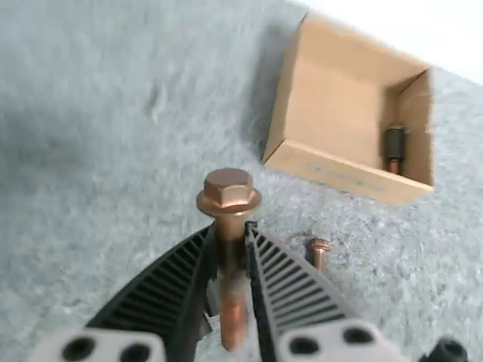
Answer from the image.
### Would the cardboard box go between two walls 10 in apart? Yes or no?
Yes

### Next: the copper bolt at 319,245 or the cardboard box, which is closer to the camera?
The copper bolt

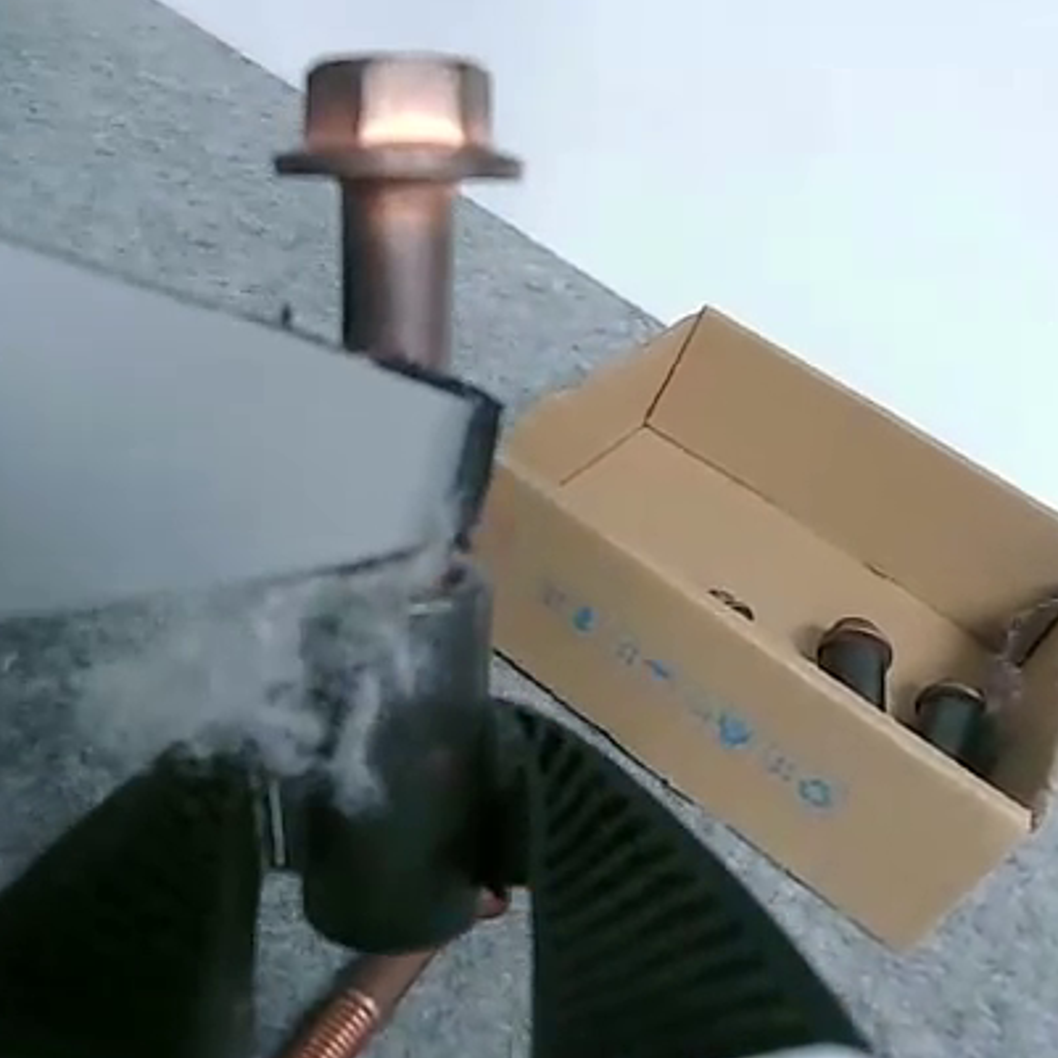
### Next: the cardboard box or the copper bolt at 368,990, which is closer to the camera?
The copper bolt

